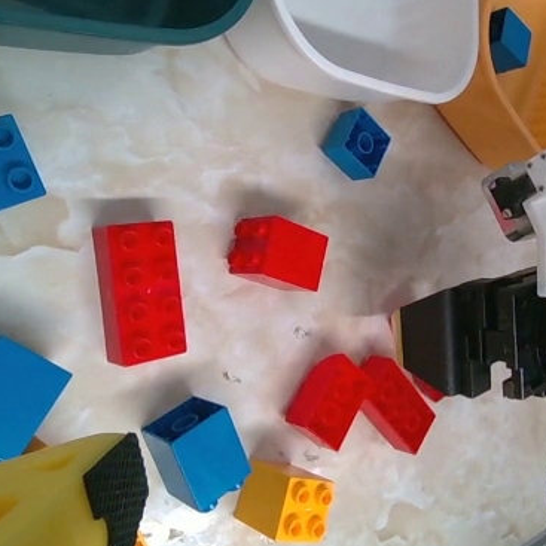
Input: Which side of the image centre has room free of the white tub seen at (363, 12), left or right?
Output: Left.
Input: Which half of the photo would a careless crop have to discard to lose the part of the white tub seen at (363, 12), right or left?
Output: Right.
